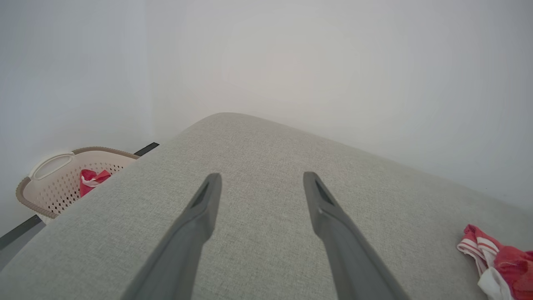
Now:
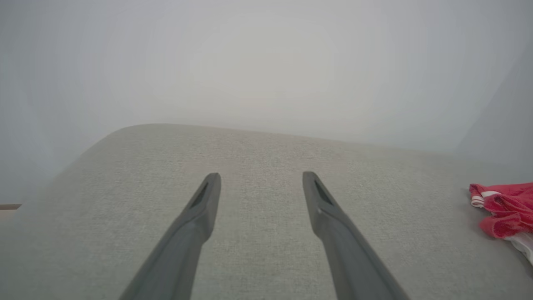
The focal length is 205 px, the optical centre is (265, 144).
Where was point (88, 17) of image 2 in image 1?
[214, 20]
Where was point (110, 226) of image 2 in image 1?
[224, 177]
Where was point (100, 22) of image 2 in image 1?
[221, 25]
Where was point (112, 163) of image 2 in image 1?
[219, 135]
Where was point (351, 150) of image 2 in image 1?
[420, 174]
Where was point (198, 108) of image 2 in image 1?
[277, 109]
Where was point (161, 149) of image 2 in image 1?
[254, 134]
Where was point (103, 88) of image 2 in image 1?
[206, 77]
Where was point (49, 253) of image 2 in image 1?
[184, 183]
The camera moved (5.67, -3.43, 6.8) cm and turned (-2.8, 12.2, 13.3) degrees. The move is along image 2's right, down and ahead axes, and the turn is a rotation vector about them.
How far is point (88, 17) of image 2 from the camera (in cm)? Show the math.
Match in image 1: (214, 20)
Lens distortion: too large to triangulate
Depth by eye ≈ 43.9 cm
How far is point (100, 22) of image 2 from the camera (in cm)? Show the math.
Match in image 1: (221, 25)
Lens distortion: too large to triangulate
Depth by eye ≈ 44.7 cm
